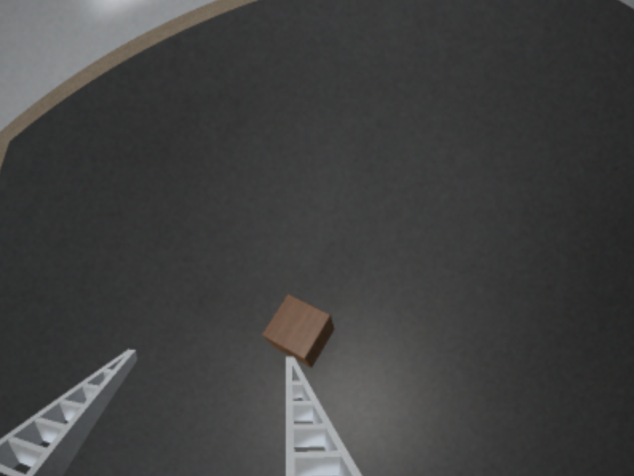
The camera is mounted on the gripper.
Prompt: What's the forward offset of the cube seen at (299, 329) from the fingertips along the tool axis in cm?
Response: ~3.2 centimetres

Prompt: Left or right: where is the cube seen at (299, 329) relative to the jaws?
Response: right

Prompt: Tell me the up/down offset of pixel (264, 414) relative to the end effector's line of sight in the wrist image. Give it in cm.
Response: down by 5.2 centimetres

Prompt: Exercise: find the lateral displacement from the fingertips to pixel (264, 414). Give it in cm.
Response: right by 2.2 centimetres

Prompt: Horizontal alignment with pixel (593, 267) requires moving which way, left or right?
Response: right

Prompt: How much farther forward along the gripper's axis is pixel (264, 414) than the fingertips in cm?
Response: ~2.5 centimetres

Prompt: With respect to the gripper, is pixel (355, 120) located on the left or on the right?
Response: right

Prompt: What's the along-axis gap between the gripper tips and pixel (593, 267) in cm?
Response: ~3.7 centimetres

